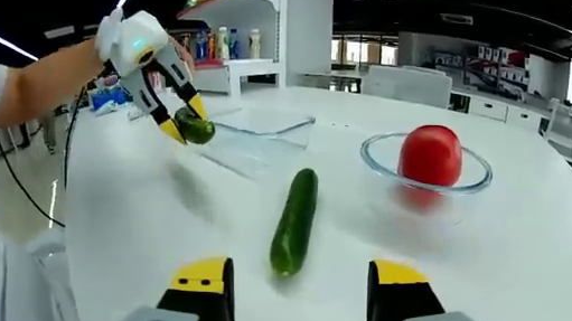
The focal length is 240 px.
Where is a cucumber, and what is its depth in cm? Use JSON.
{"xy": [289, 245], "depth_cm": 17.7}
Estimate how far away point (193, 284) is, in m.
0.07
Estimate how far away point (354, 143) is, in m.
0.48
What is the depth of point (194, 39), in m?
1.20
